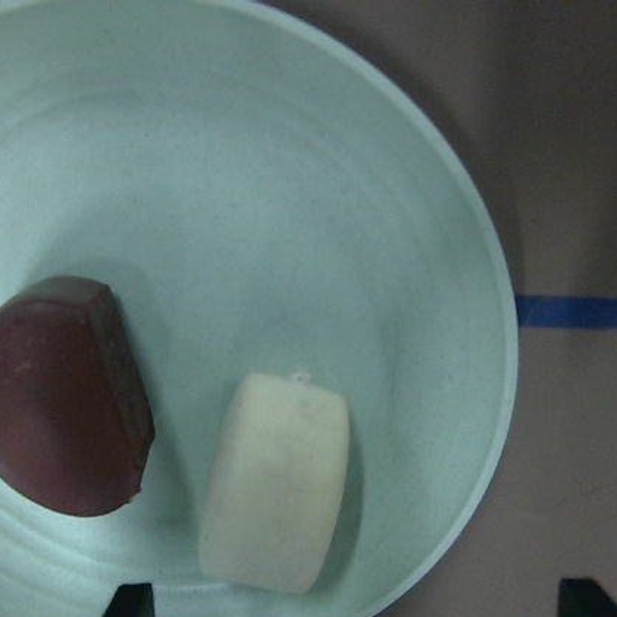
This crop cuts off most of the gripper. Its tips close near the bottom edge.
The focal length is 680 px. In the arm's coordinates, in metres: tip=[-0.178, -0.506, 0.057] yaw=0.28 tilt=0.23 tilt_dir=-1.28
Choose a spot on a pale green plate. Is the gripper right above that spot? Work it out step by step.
Pale green plate: at (201, 157)
Spot straight below the gripper: (341, 511)
Offset right in the image ~ -0.039 m
Offset up in the image ~ 0.096 m
Image right, in the arm's axes = (cos(yaw), sin(yaw)) = (cos(0.28), sin(0.28)) = (0.961, 0.276)
Image up, in the arm's axes = (-sin(yaw), cos(yaw)) = (-0.276, 0.961)
Move = offset right * image right + offset up * image up = -0.039 * (0.961, 0.276) + 0.096 * (-0.276, 0.961) = (-0.064, 0.081) m
Goal = tip + move = (-0.178, -0.506) + (-0.064, 0.081) = (-0.242, -0.425) m
Length of the move = sqrt((-0.064)**2 + 0.081**2) = 0.103 m
Lined up (within 0.02 m)? 0.103 >= 0.02, so no
